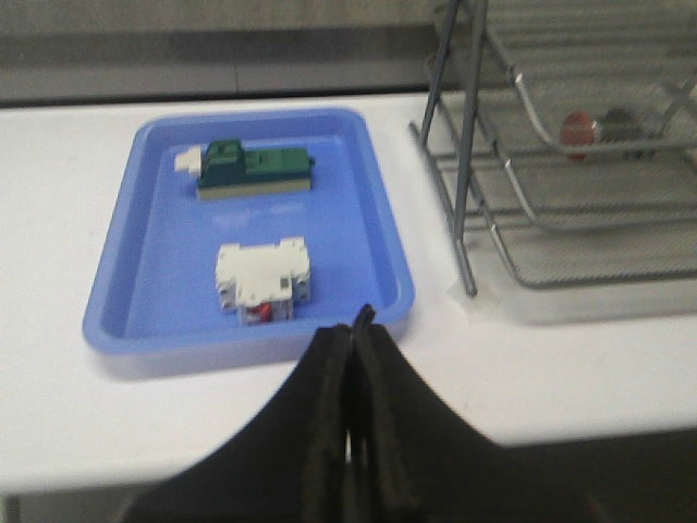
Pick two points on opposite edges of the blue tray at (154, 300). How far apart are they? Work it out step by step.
Physical size ≈ 25.5 cm
Edges: (107, 239), (392, 217)
Apparent size = √((392 − 107)² + (239 − 217)²) = 286 px
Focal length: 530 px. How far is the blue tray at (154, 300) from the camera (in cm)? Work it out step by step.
Depth = focal length × physical size ÷ apparent size = 530 × 25.5 ÷ 286 = 47.3 cm
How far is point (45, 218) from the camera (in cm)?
54.0
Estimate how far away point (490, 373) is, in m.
0.416
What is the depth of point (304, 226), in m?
0.532
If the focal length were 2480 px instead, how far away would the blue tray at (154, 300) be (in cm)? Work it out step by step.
Depth = focal length × physical size ÷ apparent size = 2480 × 25.5 ÷ 286 = 221.1 cm
